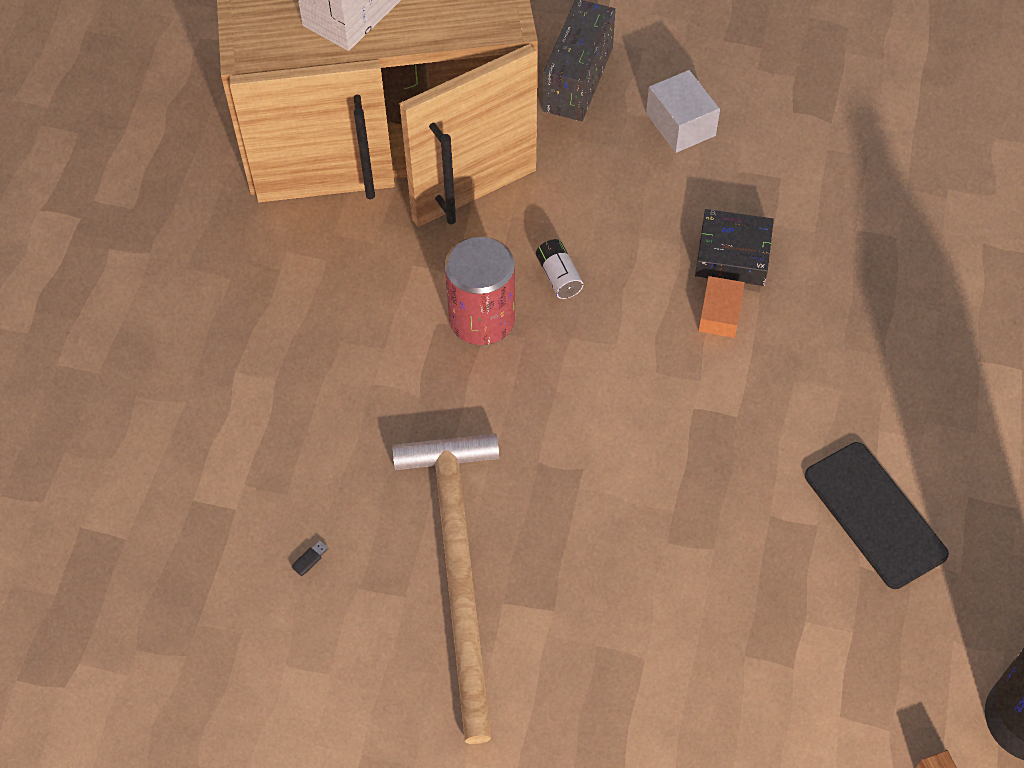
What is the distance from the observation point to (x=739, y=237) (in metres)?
1.72

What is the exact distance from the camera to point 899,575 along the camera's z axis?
1.53m

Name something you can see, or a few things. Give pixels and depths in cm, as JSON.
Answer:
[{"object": "battery", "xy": [559, 269], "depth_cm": 169.7}, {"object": "hammer", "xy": [458, 563], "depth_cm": 152.3}]

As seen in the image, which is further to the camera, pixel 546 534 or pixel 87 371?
pixel 87 371

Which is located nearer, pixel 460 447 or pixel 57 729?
pixel 57 729

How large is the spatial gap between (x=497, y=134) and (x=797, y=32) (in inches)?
18.16

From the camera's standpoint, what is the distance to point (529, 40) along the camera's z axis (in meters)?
1.64

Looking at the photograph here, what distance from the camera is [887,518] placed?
61.58 inches

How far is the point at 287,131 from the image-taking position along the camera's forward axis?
66.37 inches

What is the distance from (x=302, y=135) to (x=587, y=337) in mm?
389

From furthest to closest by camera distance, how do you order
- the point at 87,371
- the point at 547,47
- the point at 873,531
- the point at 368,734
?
the point at 547,47
the point at 87,371
the point at 873,531
the point at 368,734

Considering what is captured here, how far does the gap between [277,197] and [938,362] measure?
0.78 meters

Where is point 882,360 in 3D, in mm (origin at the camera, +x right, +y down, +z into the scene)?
(407, -26, 1671)

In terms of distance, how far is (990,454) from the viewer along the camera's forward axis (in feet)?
5.28

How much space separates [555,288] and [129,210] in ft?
1.69

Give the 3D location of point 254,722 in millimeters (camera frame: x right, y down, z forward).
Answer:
(-248, 326, 1467)

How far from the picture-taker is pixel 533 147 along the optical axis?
5.797 feet

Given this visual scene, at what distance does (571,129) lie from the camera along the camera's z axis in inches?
72.51
